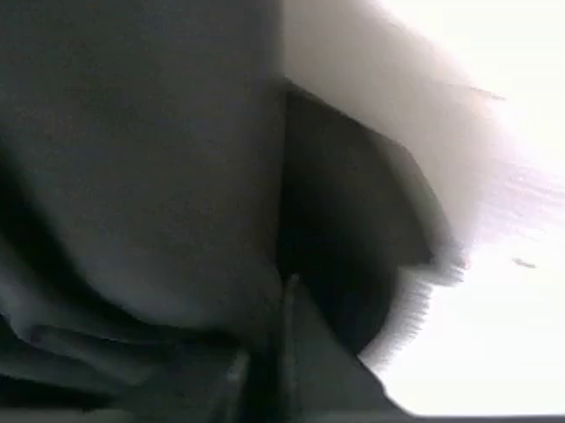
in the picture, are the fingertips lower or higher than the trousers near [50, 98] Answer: Lower
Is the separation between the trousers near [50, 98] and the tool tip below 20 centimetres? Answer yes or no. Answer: Yes
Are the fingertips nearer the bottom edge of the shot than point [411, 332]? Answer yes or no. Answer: No
